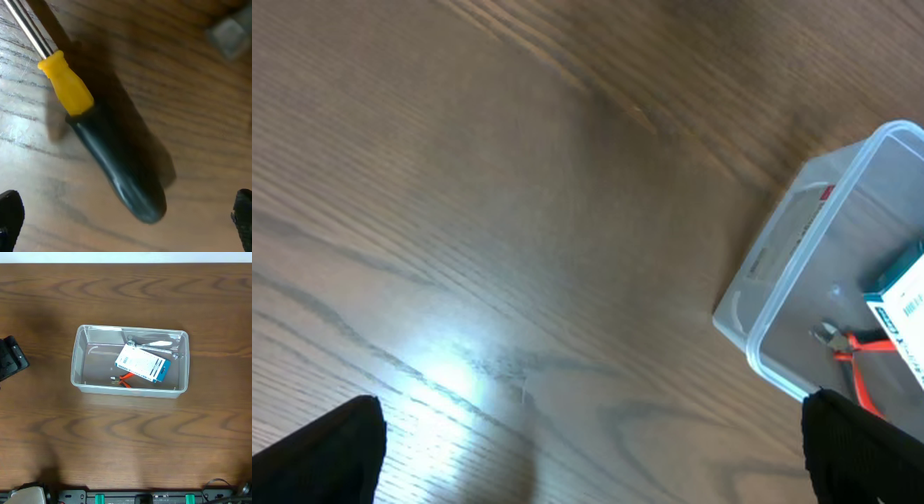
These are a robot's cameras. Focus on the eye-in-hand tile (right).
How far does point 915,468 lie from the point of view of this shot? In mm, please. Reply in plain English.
Seen from the camera, point 915,468 lies at a depth of 60 mm.

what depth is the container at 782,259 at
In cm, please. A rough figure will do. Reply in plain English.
The camera sees the container at 782,259 at a depth of 30 cm.

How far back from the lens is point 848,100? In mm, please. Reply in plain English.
The z-distance from the camera to point 848,100 is 366 mm.

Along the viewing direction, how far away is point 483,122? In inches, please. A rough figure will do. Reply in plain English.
The camera sees point 483,122 at a depth of 13 in.

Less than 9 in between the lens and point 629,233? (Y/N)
N

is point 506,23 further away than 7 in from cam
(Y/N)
Y

